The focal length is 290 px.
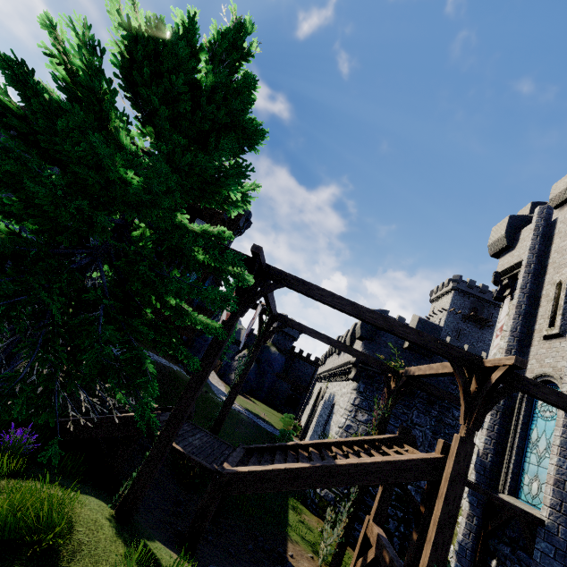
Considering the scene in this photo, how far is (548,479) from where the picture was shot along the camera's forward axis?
734 cm

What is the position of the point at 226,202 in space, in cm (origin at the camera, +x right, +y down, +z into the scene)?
(-120, -171, 606)

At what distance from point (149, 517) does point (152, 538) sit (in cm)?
146

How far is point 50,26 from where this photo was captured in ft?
11.2

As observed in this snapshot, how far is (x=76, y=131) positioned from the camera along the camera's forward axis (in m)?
2.83

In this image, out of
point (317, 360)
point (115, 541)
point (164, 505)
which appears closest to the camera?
point (115, 541)

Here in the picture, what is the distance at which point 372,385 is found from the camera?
16.7 meters

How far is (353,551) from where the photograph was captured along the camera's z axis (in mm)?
13139

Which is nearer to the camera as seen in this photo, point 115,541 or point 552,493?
point 115,541

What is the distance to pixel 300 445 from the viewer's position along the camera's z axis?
1015 centimetres

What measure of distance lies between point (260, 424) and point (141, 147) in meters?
31.6

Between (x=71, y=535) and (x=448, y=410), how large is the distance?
16625 millimetres

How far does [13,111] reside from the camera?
3399 mm

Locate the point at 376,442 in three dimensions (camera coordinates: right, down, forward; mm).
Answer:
(3306, 5616, 10113)

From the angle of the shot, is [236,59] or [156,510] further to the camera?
[156,510]

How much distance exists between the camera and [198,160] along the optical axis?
172 inches

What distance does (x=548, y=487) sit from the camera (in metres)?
7.26

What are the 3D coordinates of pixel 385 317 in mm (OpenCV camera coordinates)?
(2604, 888, 7338)

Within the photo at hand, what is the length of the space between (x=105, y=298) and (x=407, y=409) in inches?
613

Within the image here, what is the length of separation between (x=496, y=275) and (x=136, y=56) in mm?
16396

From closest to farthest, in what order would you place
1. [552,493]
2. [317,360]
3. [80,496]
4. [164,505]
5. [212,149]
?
[212,149] < [80,496] < [552,493] < [164,505] < [317,360]

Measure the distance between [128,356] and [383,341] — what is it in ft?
51.7

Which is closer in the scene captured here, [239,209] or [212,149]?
[212,149]
